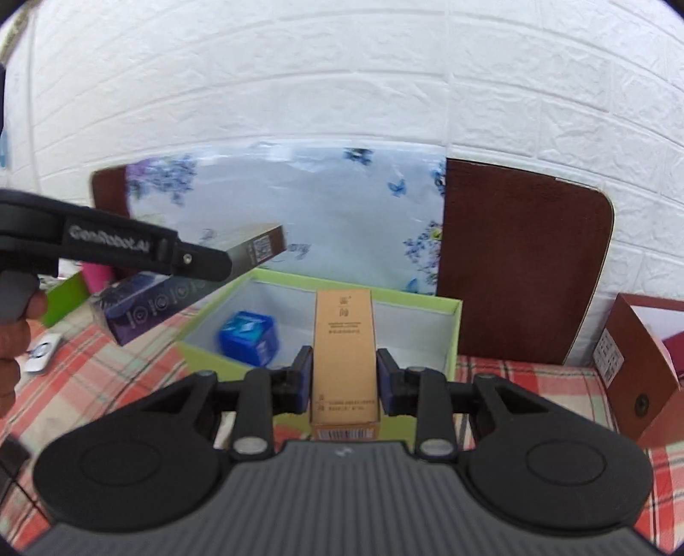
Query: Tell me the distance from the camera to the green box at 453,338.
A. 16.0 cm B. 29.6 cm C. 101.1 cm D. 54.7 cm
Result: B
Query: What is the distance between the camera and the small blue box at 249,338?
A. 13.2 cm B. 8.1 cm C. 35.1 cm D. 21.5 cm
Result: C
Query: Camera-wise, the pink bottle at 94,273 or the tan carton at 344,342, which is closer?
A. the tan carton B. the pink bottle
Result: A
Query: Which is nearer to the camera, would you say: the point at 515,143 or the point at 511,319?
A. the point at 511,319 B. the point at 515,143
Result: B
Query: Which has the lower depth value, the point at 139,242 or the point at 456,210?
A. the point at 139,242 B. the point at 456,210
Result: A
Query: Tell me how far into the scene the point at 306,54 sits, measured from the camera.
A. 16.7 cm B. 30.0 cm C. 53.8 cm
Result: B
